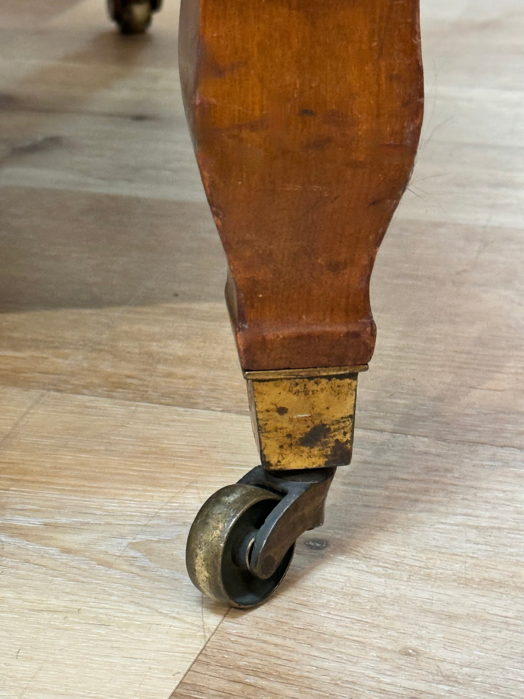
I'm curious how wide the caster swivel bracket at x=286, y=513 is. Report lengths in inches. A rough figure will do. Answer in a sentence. The span of the caster swivel bracket at x=286, y=513 from edge to edge is 1 in.
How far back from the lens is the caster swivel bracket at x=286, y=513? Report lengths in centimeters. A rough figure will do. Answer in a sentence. The caster swivel bracket at x=286, y=513 has a depth from the camera of 35 cm.
